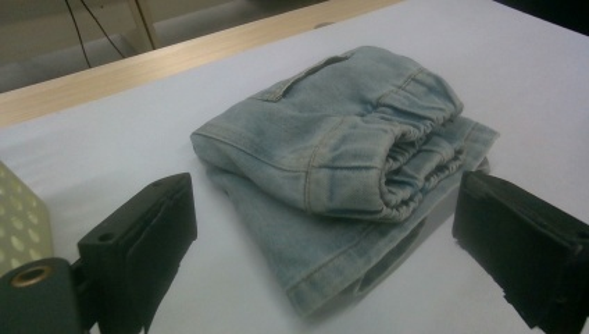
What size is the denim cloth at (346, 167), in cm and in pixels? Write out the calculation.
Actual size ≈ 17.2 cm
Edge pixels: (251, 230), (456, 96)
Size in the image = √((456 - 251)² + (230 - 96)²) = 245 px
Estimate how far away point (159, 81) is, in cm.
31.8
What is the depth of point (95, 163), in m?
0.247
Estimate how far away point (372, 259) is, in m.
0.169
